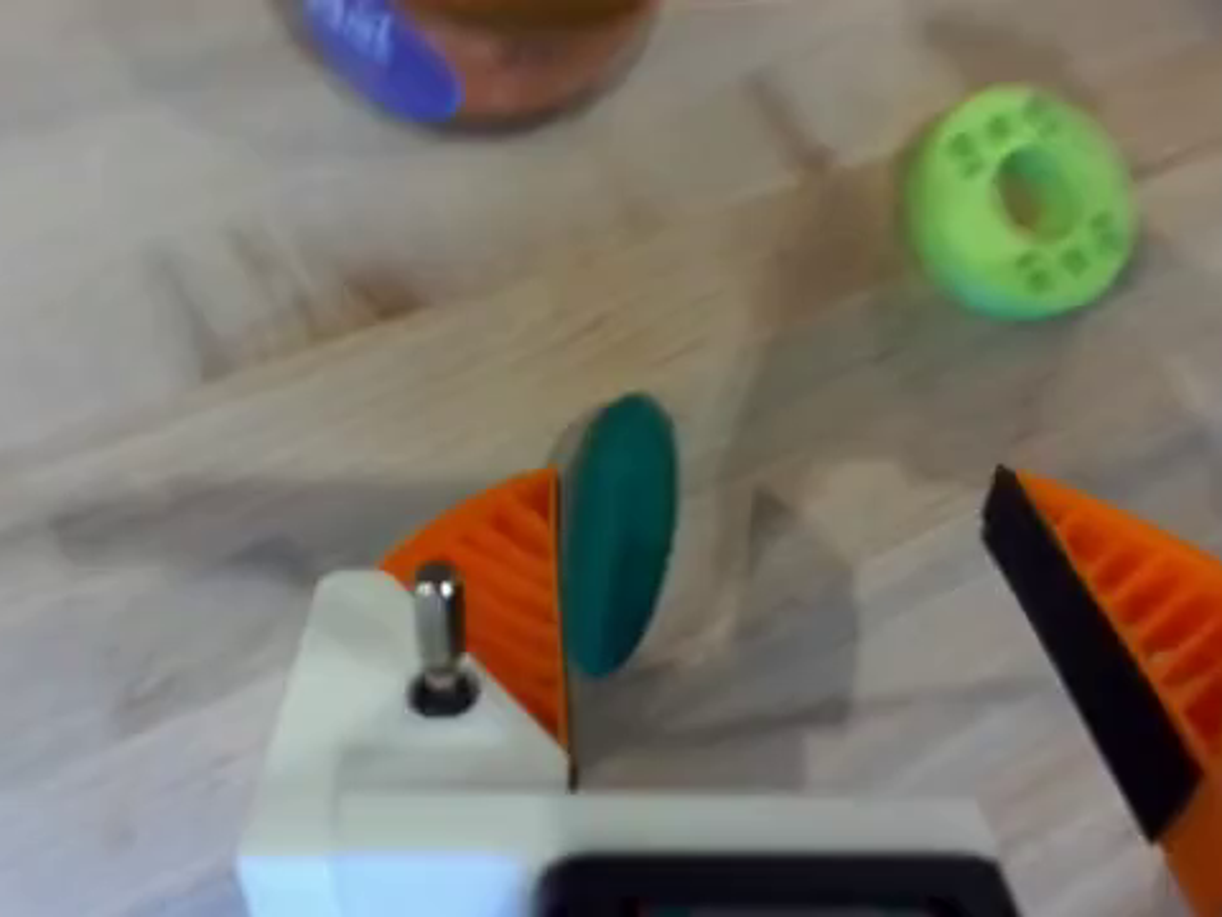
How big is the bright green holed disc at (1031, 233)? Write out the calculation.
Actual size: about 8.6 cm
Edge pixels: (966, 103), (1070, 310)
Apparent size = sqrt((1070 - 966)^2 + (310 - 103)^2) = 232 px
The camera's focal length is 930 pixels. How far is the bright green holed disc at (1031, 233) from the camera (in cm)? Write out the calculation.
Depth = focal length * actual size / apparent size = 930 * 8.6 / 232 = 34.5 cm
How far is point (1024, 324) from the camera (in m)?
0.359
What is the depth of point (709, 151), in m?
0.337
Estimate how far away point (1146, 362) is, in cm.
37.1
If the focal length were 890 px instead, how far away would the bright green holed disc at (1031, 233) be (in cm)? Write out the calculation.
Depth = focal length * actual size / apparent size = 890 * 8.6 / 232 = 33.0 cm
